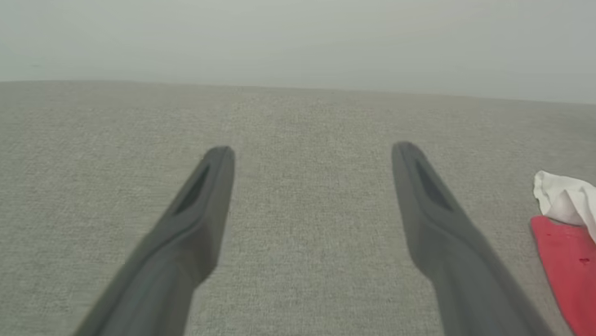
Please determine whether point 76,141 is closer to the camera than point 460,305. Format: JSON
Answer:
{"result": false}
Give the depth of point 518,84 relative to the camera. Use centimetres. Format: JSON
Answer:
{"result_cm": 66.0}
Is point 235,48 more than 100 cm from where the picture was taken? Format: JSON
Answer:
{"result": false}
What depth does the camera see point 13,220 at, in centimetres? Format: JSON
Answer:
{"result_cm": 28.8}
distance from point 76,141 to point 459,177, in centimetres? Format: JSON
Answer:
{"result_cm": 33.2}
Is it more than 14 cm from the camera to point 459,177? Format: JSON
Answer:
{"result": true}
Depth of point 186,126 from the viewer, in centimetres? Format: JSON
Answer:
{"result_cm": 38.8}
